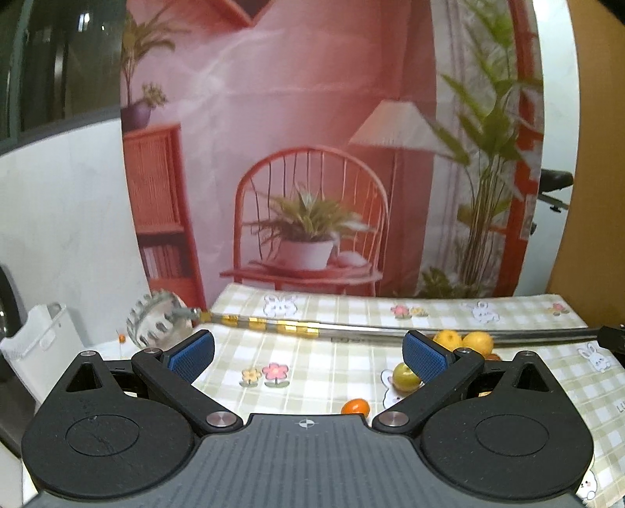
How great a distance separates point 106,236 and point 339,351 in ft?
3.70

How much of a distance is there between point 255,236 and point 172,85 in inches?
19.30

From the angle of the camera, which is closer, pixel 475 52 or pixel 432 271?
pixel 475 52

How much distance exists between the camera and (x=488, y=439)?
0.146 feet

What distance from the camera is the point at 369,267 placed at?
820 mm

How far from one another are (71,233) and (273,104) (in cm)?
103.0

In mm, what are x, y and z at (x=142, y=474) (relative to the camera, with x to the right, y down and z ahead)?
(-31, 40, 36)

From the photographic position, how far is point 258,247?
31.68 inches

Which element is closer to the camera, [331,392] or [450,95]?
[331,392]

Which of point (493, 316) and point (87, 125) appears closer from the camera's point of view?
point (493, 316)

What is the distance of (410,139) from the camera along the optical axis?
2.140ft

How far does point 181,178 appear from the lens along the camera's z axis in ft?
2.35

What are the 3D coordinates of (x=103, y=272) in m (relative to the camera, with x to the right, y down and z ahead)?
(-0.940, 0.049, 1.088)

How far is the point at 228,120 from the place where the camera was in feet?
2.13

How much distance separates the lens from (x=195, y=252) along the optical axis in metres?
0.81

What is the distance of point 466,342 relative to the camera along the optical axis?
1.436ft

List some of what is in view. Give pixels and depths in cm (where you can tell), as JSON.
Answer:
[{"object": "metal toothed disc", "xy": [156, 324], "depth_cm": 55.1}, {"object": "white rack", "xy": [43, 343]}, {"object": "green fruit", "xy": [406, 377]}, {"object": "long metal rod", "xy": [352, 333], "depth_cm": 50.7}, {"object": "printed backdrop", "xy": [313, 156], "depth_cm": 68.7}]

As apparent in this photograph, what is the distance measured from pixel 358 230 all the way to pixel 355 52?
0.47 m
